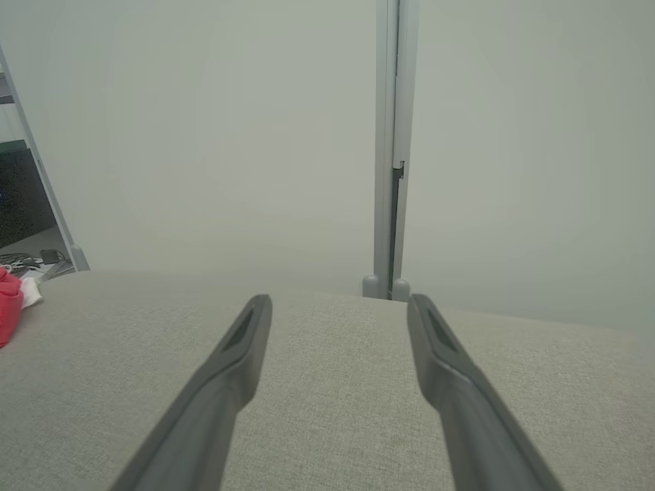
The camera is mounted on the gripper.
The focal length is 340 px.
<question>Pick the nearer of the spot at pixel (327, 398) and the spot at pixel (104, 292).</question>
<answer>The spot at pixel (327, 398)</answer>
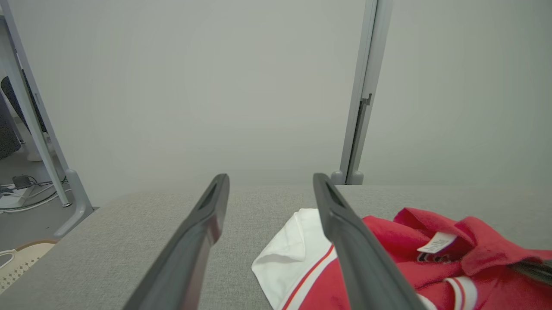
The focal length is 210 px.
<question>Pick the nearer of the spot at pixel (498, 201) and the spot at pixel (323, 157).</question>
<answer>The spot at pixel (498, 201)</answer>
